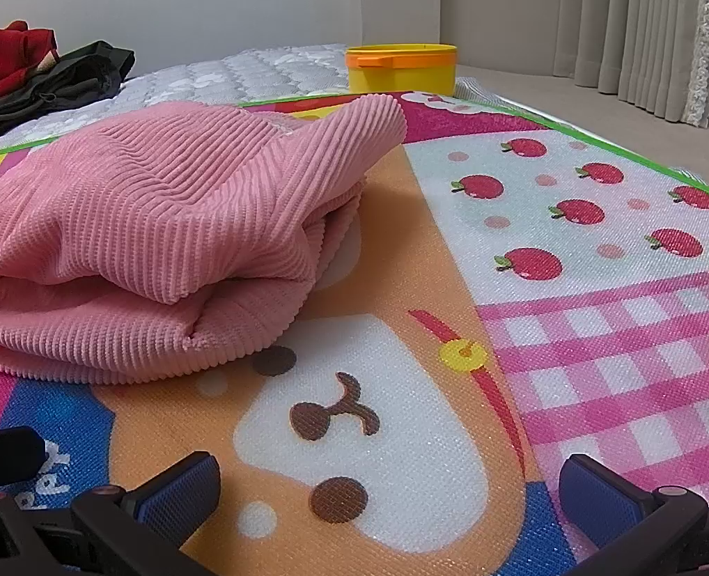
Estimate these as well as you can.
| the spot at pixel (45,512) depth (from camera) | 0.077 m |
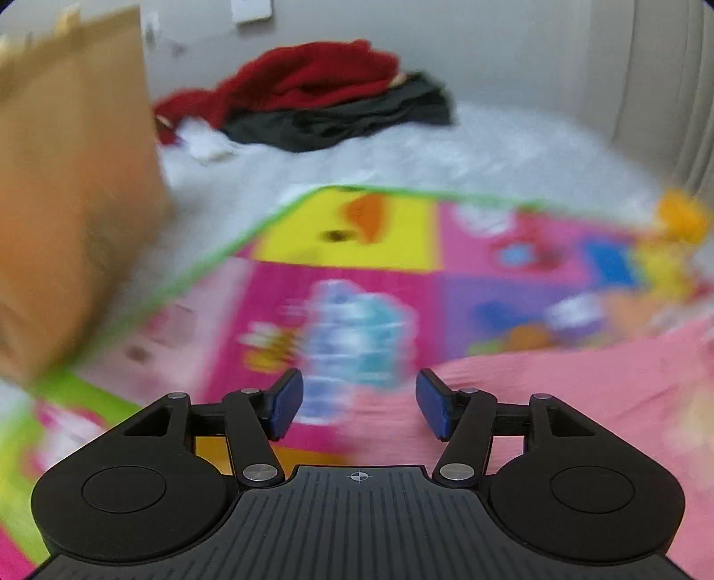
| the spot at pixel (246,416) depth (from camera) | 0.084 m |
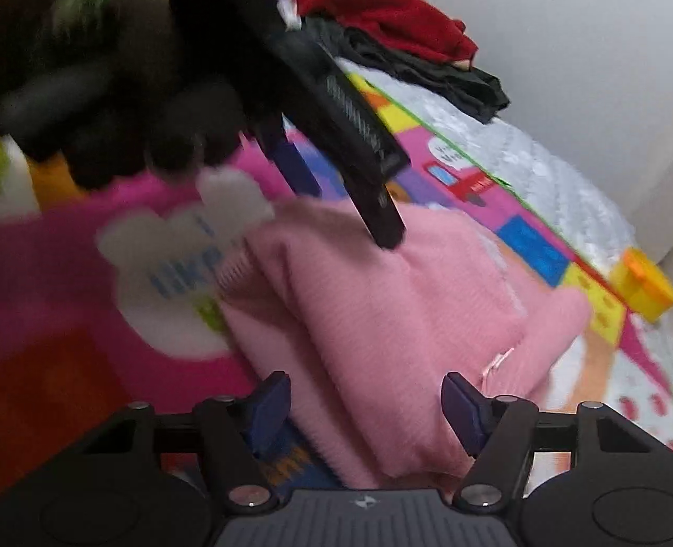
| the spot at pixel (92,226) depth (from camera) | 0.203 m |
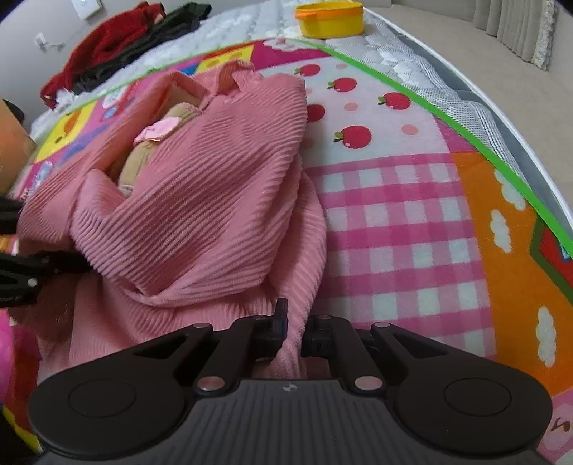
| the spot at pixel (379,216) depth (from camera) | 0.167 m |
